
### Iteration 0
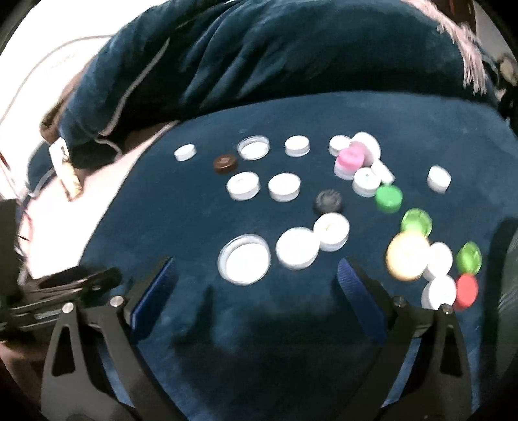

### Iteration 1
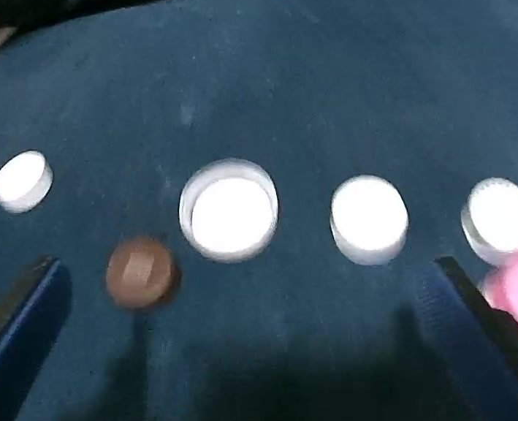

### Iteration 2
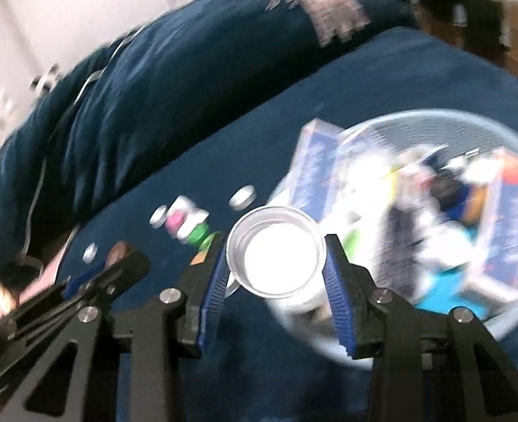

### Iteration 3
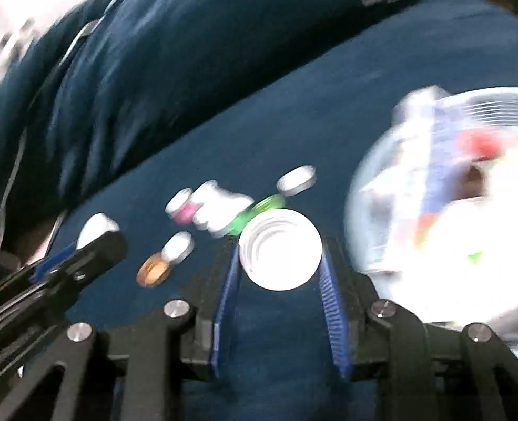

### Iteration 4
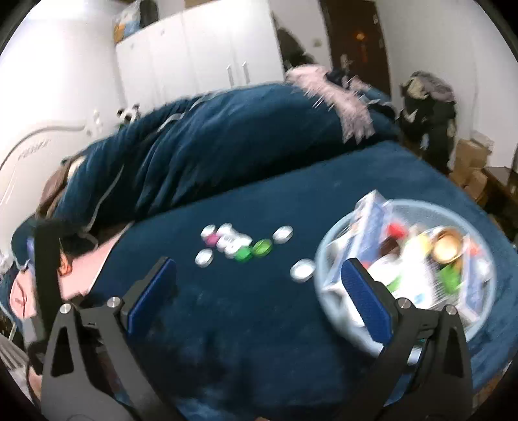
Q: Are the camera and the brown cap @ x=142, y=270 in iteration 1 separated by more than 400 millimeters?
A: No
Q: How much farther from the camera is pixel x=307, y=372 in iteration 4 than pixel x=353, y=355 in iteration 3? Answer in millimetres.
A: 90 millimeters
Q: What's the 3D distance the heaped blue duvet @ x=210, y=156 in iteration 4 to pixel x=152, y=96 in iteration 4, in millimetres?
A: 1537 millimeters
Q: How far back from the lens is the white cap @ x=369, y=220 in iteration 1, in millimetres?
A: 173 millimeters
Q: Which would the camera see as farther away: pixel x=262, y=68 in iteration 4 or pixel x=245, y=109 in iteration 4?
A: Pixel x=262, y=68 in iteration 4
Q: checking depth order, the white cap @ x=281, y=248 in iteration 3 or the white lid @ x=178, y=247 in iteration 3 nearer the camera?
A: The white cap
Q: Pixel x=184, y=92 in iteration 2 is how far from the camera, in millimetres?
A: 545 millimeters
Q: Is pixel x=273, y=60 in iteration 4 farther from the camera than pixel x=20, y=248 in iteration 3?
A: Yes
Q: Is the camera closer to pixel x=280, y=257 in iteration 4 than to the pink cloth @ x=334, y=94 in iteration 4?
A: Yes
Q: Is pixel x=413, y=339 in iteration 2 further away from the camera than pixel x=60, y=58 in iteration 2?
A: No
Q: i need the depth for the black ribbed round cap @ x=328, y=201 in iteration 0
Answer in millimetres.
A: 175 millimeters
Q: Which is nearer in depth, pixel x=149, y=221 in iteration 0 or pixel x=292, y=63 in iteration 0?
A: Pixel x=149, y=221 in iteration 0
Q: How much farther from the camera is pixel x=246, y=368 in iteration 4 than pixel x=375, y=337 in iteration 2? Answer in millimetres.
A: 113 millimeters
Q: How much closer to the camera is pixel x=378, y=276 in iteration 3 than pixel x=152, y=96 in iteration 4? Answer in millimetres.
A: 1307 millimeters
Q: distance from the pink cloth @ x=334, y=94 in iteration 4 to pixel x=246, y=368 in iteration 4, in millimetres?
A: 787 millimeters
